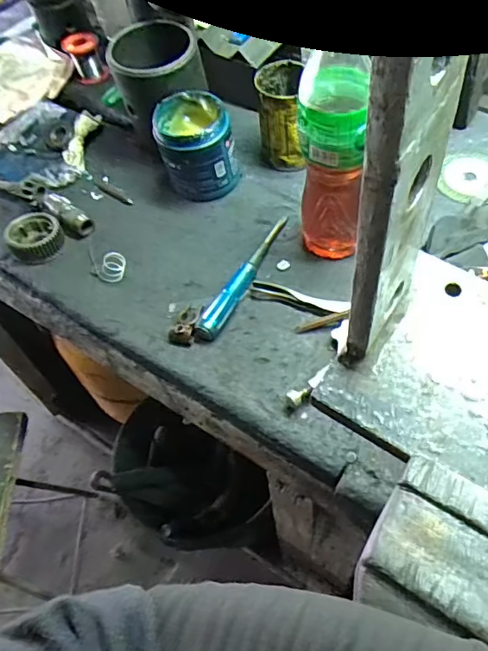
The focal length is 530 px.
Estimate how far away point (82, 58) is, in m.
0.782
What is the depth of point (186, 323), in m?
0.572
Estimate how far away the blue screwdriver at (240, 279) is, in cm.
61.4
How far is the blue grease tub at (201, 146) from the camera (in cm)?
67.1
